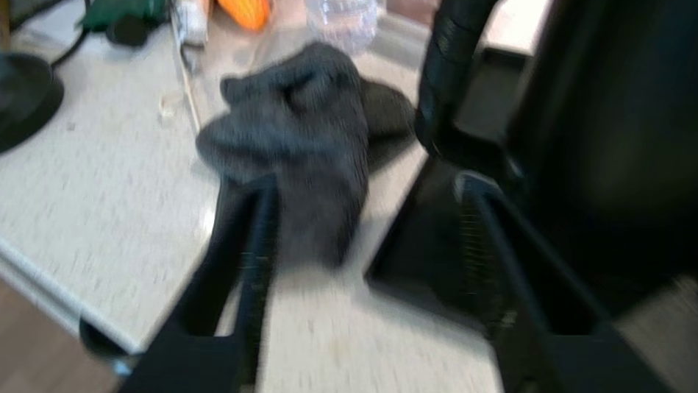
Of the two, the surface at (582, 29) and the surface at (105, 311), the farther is the surface at (105, 311).
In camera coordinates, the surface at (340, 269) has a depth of 29.9 centimetres.
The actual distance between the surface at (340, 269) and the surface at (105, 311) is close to 14.8 centimetres.
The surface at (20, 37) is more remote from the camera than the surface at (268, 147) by 15.7 centimetres.
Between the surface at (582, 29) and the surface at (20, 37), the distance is 53.3 centimetres.
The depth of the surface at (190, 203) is 33.7 centimetres.
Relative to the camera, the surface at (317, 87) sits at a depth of 32.0 centimetres.
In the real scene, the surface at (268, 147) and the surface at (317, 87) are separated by 5.2 centimetres, point to point.
